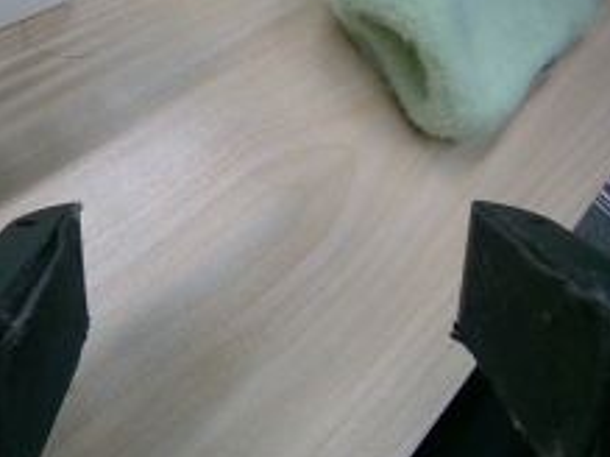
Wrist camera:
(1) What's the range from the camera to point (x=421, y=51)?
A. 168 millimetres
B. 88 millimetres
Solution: A.
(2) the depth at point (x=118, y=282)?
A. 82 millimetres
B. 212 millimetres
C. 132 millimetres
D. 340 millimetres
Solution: C.
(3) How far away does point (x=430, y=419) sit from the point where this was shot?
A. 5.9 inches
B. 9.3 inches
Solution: A.
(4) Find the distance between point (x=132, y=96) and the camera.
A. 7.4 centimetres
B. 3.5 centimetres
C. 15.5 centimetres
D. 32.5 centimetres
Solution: C.
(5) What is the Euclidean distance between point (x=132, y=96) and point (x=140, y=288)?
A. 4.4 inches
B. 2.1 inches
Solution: B.
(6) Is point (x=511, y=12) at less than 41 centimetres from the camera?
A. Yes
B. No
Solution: A.
